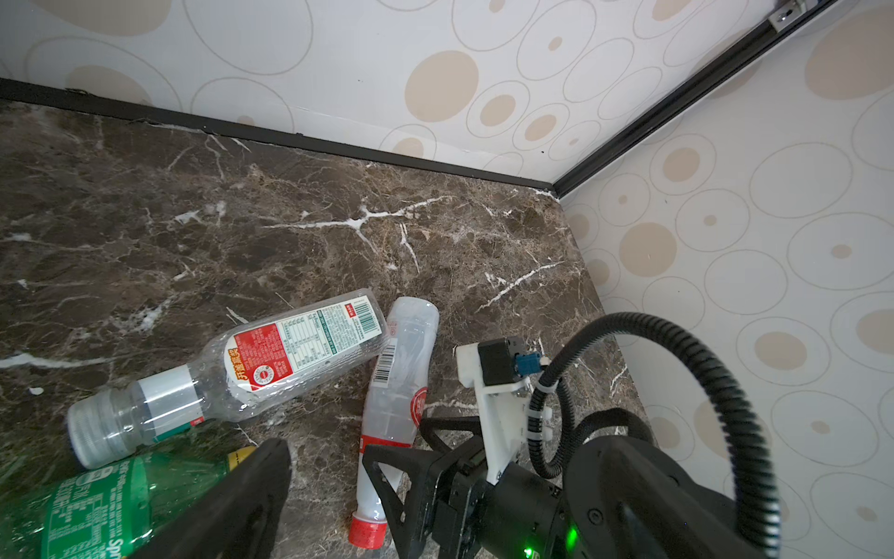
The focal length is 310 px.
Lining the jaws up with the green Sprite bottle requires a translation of 182 mm left and 88 mm down.
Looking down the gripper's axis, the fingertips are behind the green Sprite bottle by 30 mm.
